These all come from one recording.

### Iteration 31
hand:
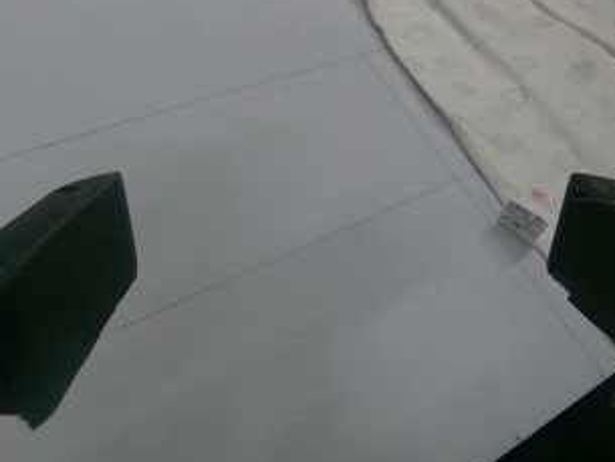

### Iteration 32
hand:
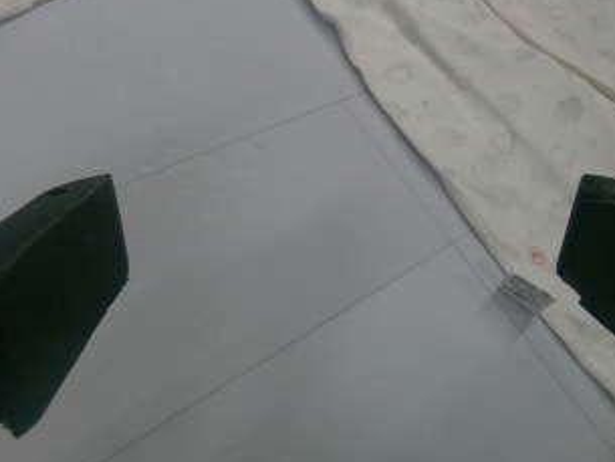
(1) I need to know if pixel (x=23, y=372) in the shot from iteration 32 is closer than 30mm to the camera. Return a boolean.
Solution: False

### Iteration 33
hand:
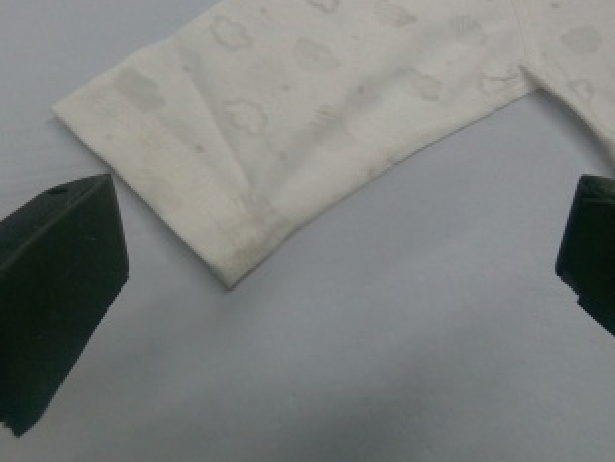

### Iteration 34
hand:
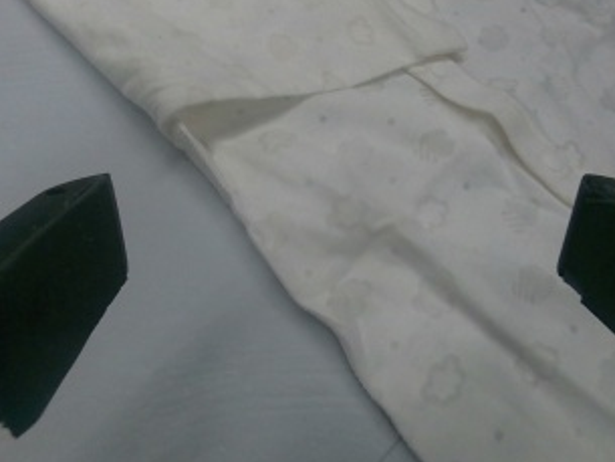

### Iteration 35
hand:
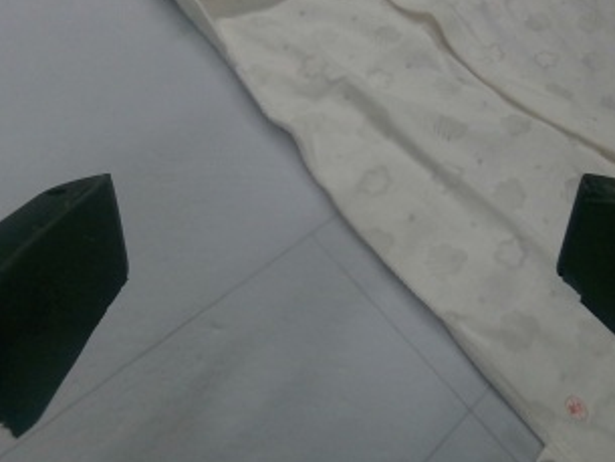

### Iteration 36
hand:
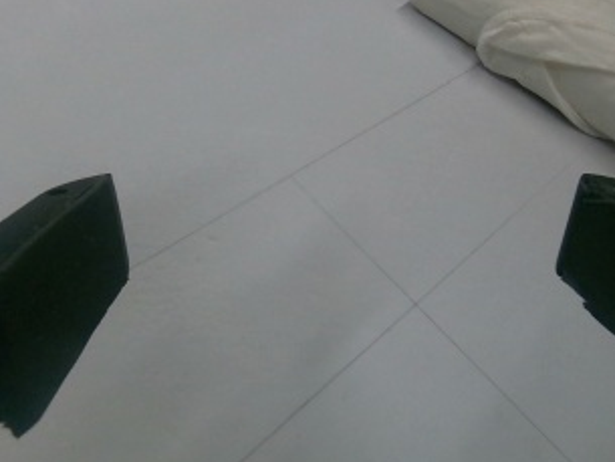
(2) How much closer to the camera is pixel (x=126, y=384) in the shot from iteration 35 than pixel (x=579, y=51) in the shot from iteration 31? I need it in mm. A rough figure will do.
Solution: 110mm.
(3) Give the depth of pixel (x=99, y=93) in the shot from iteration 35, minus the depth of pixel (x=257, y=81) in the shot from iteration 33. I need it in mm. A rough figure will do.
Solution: 43mm.
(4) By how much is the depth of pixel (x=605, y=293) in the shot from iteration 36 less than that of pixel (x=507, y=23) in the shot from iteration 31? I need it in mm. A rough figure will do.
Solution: 195mm.
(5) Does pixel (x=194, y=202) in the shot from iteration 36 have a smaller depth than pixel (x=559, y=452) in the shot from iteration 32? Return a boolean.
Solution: False
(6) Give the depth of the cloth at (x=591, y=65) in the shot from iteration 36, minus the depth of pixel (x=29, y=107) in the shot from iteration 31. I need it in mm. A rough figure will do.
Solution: 49mm.
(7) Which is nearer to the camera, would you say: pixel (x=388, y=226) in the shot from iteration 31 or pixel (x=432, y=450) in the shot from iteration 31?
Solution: Pixel (x=432, y=450) in the shot from iteration 31.
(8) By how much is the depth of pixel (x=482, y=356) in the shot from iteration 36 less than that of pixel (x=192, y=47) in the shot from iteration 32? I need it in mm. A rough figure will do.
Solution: 36mm.
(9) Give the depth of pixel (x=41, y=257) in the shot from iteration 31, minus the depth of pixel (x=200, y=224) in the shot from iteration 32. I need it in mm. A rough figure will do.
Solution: -122mm.
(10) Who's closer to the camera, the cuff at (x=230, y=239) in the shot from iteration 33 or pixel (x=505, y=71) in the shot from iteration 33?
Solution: The cuff at (x=230, y=239) in the shot from iteration 33.
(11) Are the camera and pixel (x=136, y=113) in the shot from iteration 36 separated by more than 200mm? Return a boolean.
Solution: True
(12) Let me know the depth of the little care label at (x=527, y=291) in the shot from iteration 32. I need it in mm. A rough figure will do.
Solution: ~181mm.
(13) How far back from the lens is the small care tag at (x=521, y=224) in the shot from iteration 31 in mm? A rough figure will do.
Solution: ~197mm.
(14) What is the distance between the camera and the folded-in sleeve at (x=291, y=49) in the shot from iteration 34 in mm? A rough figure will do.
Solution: ~200mm.
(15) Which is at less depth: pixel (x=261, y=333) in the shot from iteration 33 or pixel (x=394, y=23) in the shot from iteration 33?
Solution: Pixel (x=261, y=333) in the shot from iteration 33.
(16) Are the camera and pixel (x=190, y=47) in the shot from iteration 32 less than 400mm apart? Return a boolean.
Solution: True
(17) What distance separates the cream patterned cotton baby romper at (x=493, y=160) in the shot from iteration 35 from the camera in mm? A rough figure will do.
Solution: ~211mm.
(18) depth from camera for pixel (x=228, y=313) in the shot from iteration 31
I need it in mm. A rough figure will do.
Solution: ~173mm.
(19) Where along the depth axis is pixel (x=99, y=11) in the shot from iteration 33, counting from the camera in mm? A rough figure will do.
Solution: ~169mm.
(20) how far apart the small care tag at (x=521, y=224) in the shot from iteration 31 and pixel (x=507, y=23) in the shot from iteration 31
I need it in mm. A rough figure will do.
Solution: ~150mm.
